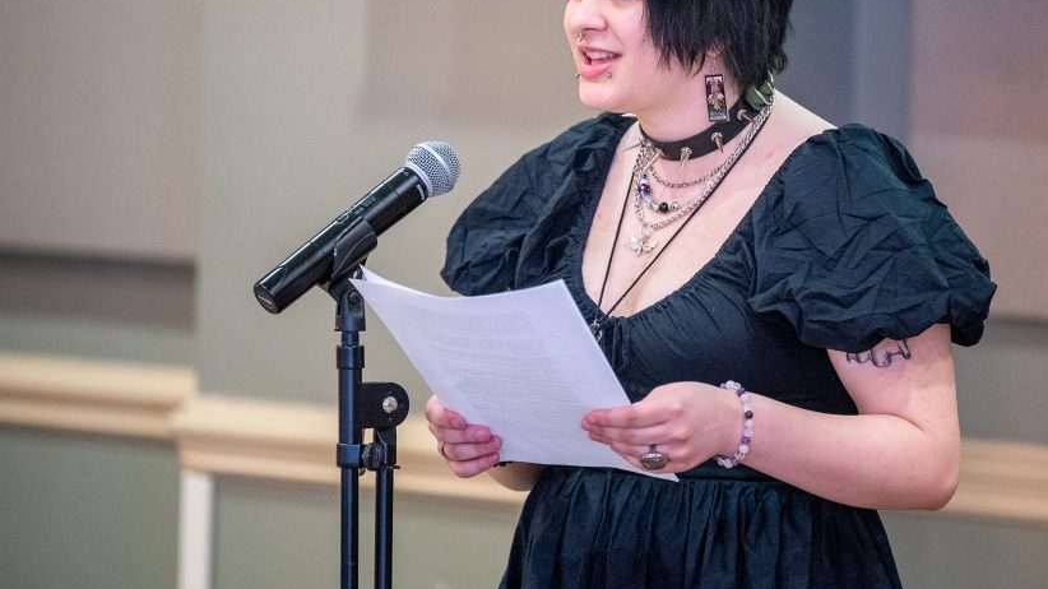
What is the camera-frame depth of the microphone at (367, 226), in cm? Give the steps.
Edge pixels: (264, 309), (454, 150)
Real size across the line of sight ~ 23.7 cm
Size in the image = sqrt((454 - 264)**2 + (309 - 150)**2) = 248 px
Focal length ~ 4810 px
Depth = focal length * real size / size in the image = 4810 * 23.7 / 248 = 459.7 cm
